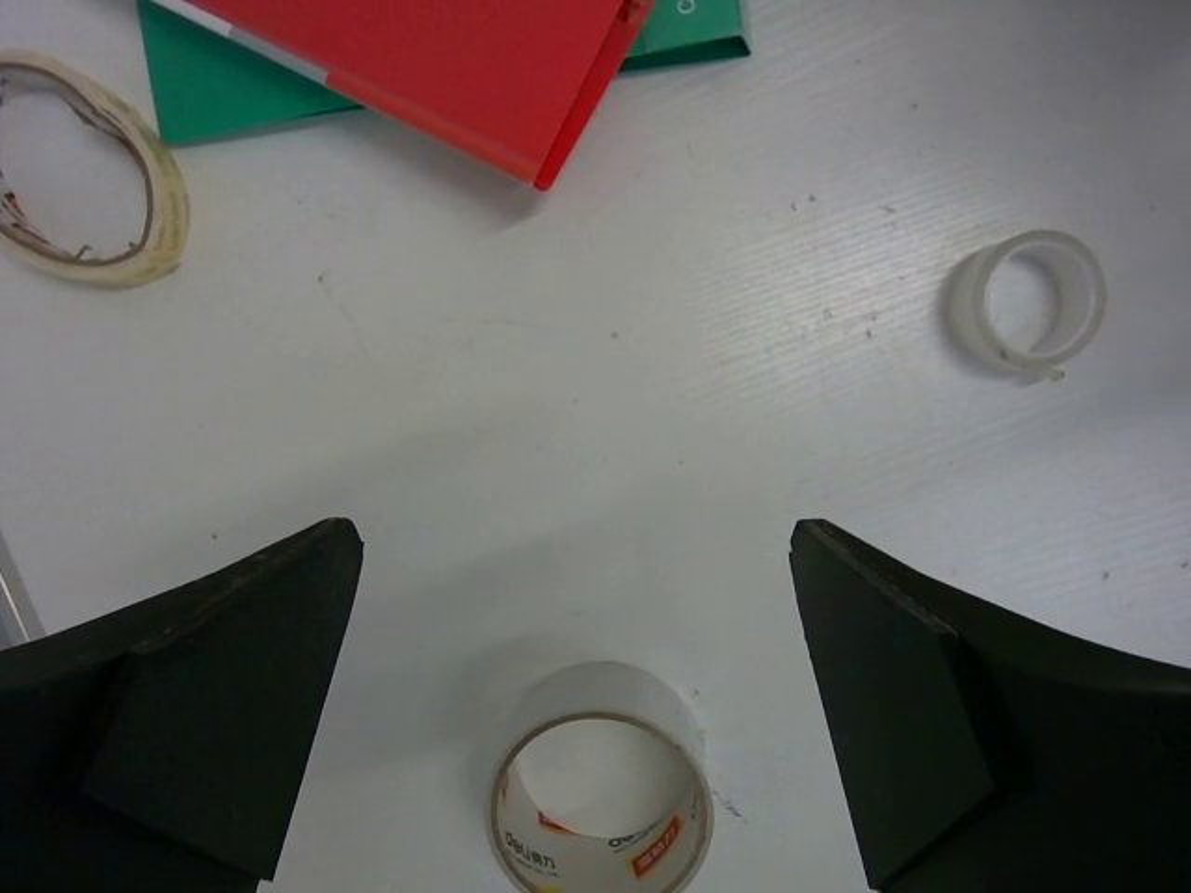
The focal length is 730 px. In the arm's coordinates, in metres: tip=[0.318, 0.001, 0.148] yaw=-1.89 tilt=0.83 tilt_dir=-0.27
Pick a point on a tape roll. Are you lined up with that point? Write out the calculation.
Tape roll: pixel (155, 255)
Spot straight below the gripper: (607, 475)
Offset right in the picture ≈ -0.179 m
Offset up in the picture ≈ 0.090 m
Picture right, in the arm's axes = (cos(yaw), sin(yaw)) = (cos(-1.89), sin(-1.89)) = (-0.314, -0.949)
Picture up, in the arm's axes = (-sin(yaw), cos(yaw)) = (0.949, -0.314)
Move = offset right × picture right + offset up × picture up = -0.179 × (-0.314, -0.949) + 0.090 × (0.949, -0.314) = (0.142, 0.142) m
Goal = tip + move = (0.318, 0.001) + (0.142, 0.142) = (0.460, 0.143) m
Length of the move = √(0.142² + 0.142²) = 0.201 m
Lined up (within 0.02 m)? 0.201 ≥ 0.02, so no
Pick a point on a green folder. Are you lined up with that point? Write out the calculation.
Green folder: pixel (216, 92)
Spot straight below the gripper: (607, 475)
Offset right in the picture ≈ -0.155 m
Offset up in the picture ≈ 0.155 m
Picture right, in the arm's axes = (cos(yaw), sin(yaw)) = (cos(-1.89), sin(-1.89)) = (-0.314, -0.949)
Picture up, in the arm's axes = (-sin(yaw), cos(yaw)) = (0.949, -0.314)
Move = offset right × picture right + offset up × picture up = -0.155 × (-0.314, -0.949) + 0.155 × (0.949, -0.314) = (0.196, 0.098) m
Goal = tip + move = (0.318, 0.001) + (0.196, 0.098) = (0.514, 0.099) m
Length of the move = √(0.196² + 0.098²) = 0.219 m
Lined up (within 0.02 m)? 0.219 ≥ 0.02, so no
